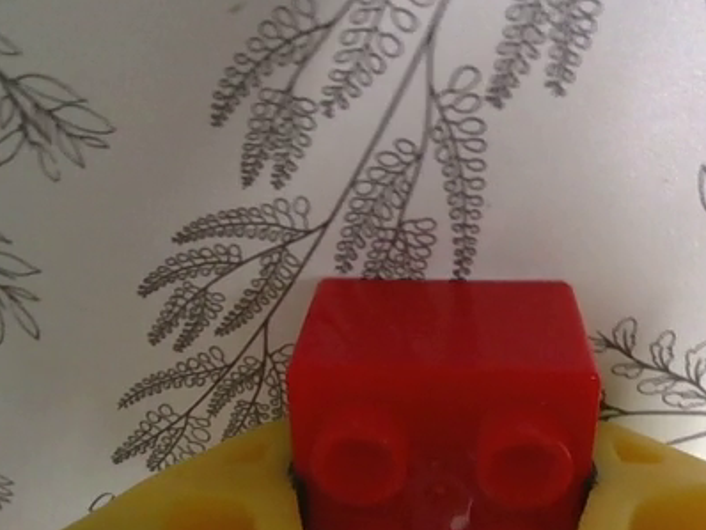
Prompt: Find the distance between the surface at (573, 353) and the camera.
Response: 2.8 in.

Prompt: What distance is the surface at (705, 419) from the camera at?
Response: 3.5 in.

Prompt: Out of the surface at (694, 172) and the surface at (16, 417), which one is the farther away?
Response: The surface at (16, 417).

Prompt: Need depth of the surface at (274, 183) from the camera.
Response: 3.2 in.

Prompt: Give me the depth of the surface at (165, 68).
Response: 3.1 in.

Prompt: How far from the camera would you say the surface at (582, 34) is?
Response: 2.7 in.

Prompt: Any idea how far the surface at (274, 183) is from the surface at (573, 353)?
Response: 1.5 in.

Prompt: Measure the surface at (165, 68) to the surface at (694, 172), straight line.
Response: 2.4 in.

